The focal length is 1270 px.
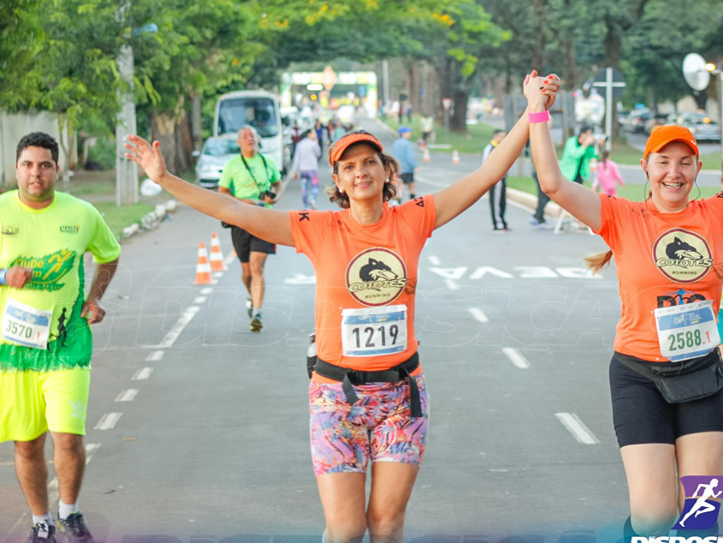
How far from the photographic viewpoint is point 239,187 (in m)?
13.6

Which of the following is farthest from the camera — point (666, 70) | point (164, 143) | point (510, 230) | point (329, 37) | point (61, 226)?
point (666, 70)

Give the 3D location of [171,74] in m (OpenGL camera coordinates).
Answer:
(-5.32, 5.53, -35.64)

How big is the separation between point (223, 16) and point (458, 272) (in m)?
23.1

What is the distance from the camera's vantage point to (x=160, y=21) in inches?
1109

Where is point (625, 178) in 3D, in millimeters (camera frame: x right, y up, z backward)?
(9308, 3268, -44804)

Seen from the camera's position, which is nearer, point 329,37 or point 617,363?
point 617,363

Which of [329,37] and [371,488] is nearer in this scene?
[371,488]

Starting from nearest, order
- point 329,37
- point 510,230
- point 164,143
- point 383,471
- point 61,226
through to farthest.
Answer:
point 383,471
point 61,226
point 510,230
point 164,143
point 329,37

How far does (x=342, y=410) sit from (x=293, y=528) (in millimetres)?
1907

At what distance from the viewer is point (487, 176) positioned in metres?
5.10

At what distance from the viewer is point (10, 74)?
53.9ft

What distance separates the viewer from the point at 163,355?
12059 mm

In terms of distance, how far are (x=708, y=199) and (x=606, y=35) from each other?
60.3 m

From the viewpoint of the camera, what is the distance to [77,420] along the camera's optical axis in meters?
5.84

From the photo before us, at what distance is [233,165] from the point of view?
13.7m

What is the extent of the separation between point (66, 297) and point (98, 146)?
45.1 m

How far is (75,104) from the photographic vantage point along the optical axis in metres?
25.1

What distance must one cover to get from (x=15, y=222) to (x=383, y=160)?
1.86 m

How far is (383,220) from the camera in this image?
195 inches

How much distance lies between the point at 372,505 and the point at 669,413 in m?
1.24

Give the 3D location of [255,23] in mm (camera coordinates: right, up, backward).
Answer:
(-3795, 8860, -45506)

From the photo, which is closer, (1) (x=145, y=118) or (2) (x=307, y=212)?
(2) (x=307, y=212)
